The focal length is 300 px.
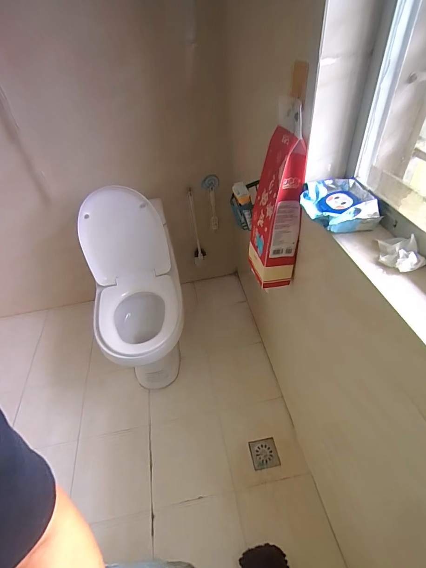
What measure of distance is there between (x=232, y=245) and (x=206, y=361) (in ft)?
2.458

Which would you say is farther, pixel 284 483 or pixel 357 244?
pixel 284 483

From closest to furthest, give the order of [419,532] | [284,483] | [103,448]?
1. [419,532]
2. [284,483]
3. [103,448]

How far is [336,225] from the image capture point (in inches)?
24.20

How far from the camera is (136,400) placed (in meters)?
1.425

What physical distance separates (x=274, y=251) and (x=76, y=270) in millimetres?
1497

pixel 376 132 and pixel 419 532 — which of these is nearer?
pixel 376 132

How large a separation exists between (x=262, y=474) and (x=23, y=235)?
5.875 feet

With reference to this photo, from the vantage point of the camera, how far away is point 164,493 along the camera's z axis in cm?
114.1

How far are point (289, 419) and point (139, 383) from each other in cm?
73.2

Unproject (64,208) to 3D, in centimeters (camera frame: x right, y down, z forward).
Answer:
(-81.5, -41.5, 164.2)

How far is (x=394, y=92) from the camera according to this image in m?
0.640

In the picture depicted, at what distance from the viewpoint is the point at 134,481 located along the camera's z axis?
1172mm

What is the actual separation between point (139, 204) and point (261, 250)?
608mm

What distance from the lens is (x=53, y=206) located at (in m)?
1.647

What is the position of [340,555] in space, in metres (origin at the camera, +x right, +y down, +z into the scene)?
(0.418, 0.888, 0.979)

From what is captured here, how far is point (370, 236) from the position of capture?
648 mm

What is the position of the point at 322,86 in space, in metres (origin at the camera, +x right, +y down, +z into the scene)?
(0.226, -0.410, 0.621)

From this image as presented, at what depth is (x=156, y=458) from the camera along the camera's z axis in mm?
1242

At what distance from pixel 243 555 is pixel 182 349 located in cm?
91.0

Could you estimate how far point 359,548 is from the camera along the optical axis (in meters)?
0.973

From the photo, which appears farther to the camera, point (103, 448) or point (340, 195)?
point (103, 448)

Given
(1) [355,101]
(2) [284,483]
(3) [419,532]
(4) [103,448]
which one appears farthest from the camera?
(4) [103,448]
